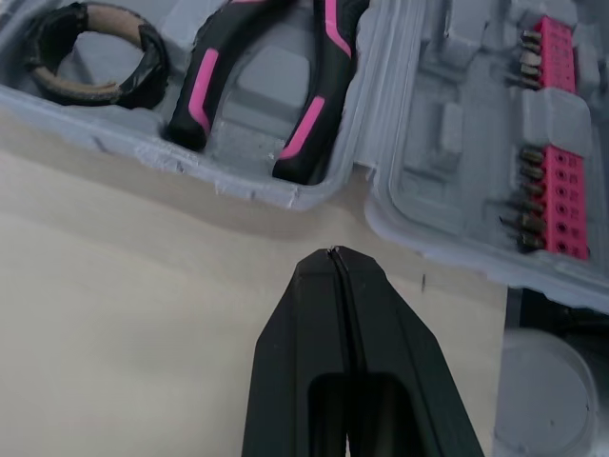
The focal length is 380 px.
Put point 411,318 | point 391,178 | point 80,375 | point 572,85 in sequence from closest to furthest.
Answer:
point 411,318 < point 80,375 < point 391,178 < point 572,85

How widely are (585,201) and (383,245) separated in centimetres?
9.1

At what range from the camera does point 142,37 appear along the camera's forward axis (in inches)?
5.43

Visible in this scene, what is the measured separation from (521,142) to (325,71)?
0.284 feet

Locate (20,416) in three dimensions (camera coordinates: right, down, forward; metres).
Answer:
(-0.077, 0.051, 0.103)

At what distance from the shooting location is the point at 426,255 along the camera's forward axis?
5.19 inches

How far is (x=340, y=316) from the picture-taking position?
6.6 cm

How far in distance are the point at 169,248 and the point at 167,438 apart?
5.7 centimetres

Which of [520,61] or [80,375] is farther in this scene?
[520,61]

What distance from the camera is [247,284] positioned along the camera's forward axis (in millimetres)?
125

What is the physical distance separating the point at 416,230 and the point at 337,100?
0.06 meters

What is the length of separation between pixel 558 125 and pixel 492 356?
0.10m

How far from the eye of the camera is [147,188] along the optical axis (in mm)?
128

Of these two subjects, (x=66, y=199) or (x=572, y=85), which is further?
(x=572, y=85)

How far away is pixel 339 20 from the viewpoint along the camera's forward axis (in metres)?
0.15

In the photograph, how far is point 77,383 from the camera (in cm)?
10.7

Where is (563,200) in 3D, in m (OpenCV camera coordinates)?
(0.101, -0.012, 0.143)

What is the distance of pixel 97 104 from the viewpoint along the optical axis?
0.12 metres

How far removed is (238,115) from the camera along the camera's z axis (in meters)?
0.14

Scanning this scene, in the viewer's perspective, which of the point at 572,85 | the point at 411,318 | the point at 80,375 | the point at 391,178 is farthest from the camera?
the point at 572,85

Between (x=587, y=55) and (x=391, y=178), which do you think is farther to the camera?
(x=587, y=55)

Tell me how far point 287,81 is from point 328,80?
0.02 metres

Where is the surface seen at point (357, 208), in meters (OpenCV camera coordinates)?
(0.020, -0.008, 0.138)
